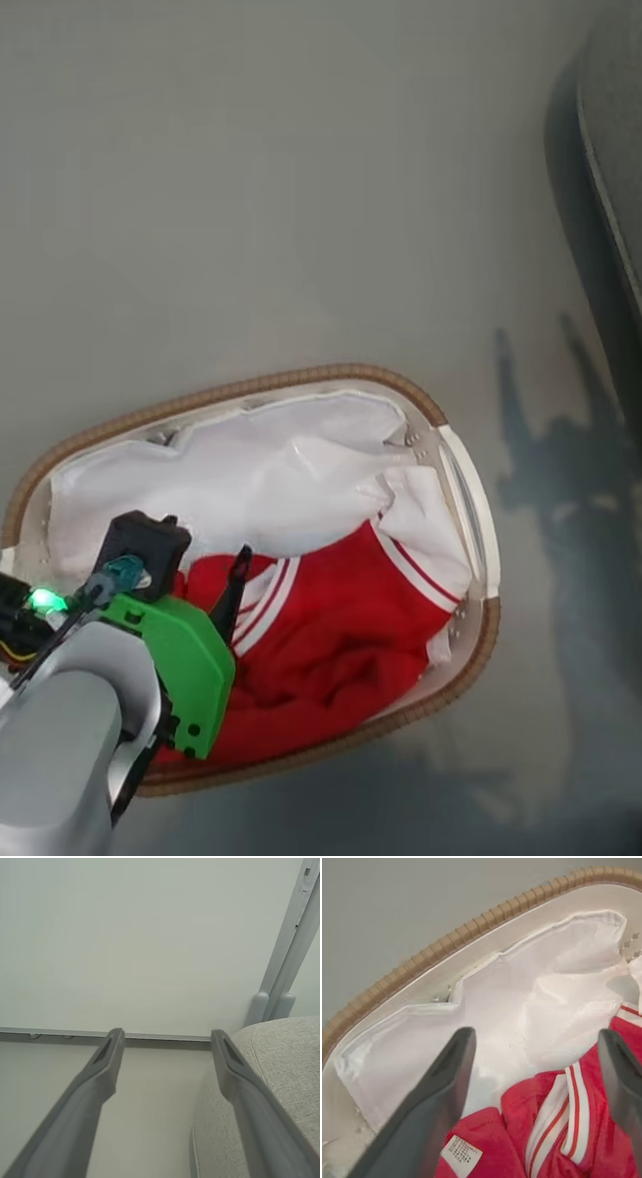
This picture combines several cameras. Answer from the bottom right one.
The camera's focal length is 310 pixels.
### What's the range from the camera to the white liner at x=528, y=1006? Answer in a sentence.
The white liner at x=528, y=1006 lies at roughly 29.5 cm from the camera.

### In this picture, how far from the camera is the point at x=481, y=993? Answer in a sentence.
The camera sees the point at x=481, y=993 at a depth of 25.4 cm.

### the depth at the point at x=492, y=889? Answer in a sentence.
Measured from the camera, the point at x=492, y=889 is 37.3 cm away.

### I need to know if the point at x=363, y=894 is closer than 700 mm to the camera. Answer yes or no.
yes

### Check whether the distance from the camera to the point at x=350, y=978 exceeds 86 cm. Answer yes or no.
no

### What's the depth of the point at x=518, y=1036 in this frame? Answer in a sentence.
The distance between the lens and the point at x=518, y=1036 is 29.0 cm.

